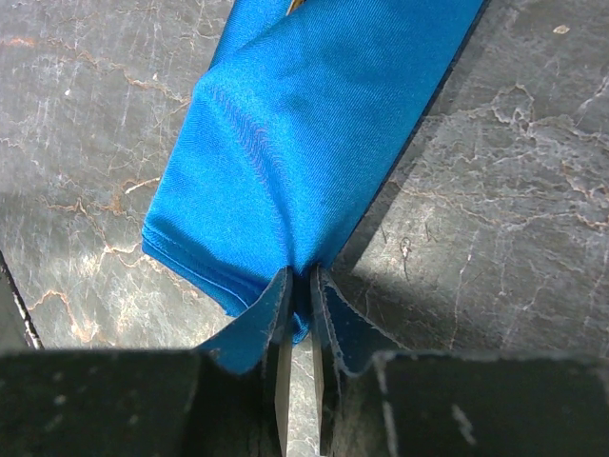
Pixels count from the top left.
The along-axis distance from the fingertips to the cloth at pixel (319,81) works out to 4 cm.
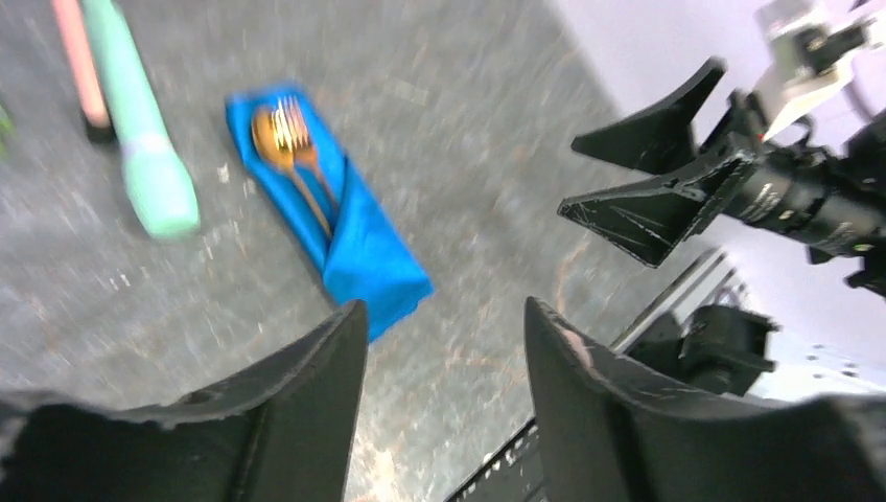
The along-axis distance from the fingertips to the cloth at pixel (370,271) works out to 17 cm.
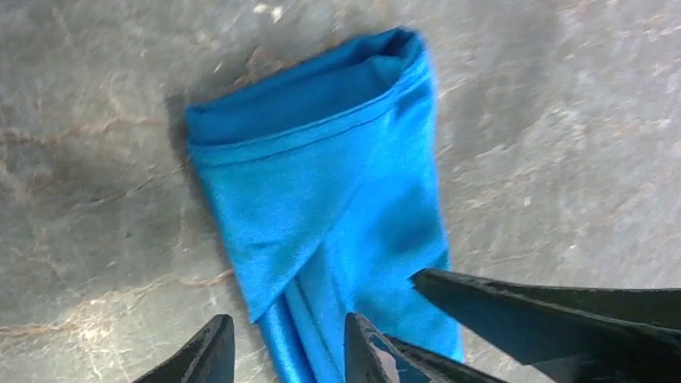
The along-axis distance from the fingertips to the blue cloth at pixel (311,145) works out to 4 cm.
